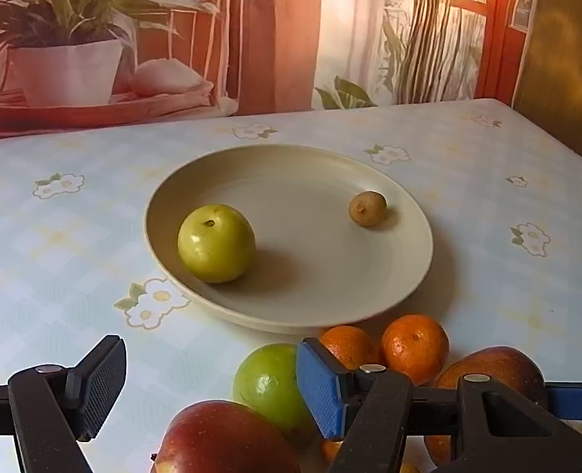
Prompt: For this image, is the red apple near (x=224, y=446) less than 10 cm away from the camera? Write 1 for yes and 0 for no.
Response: 0

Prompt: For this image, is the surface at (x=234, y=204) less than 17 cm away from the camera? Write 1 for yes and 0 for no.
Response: 0

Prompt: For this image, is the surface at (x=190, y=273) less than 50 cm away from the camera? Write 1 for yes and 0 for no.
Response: 1

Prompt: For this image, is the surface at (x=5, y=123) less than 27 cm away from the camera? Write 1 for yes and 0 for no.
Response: 0

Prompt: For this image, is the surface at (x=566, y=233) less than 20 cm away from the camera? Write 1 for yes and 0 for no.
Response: 0

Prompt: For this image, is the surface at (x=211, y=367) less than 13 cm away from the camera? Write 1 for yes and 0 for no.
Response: 0

